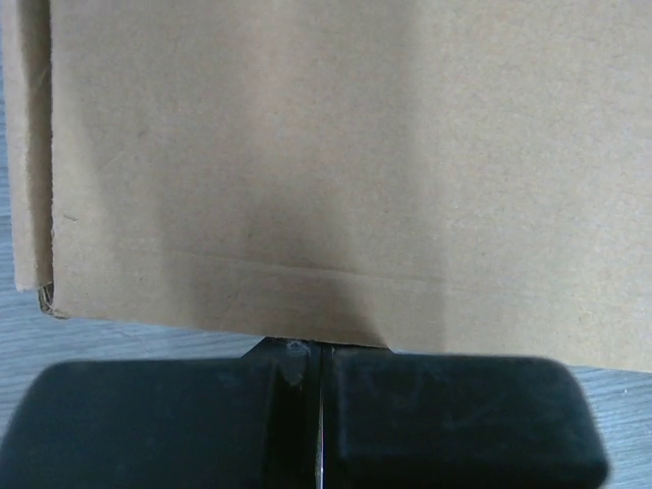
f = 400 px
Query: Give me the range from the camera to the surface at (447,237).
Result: 88 mm
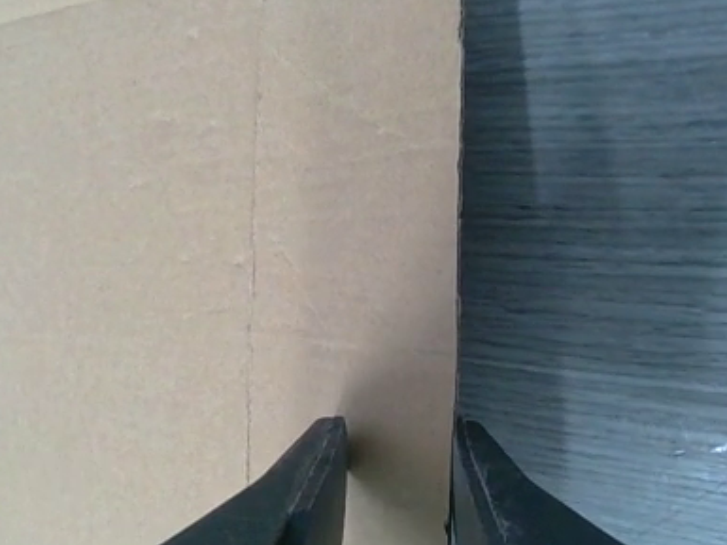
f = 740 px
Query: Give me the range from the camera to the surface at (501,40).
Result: 153 mm
